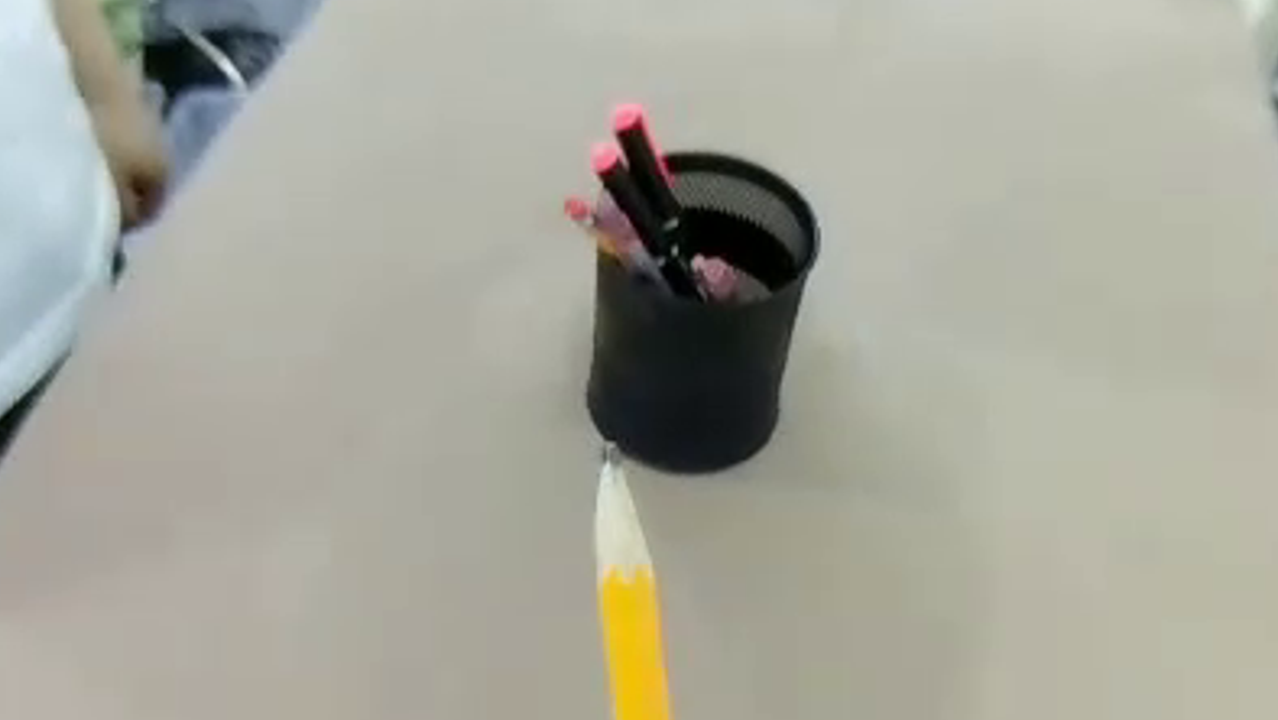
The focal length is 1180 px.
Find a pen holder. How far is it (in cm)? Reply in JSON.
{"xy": [682, 397], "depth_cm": 44.1}
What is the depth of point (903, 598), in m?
0.45
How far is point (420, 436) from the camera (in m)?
0.48
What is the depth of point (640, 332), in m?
0.42
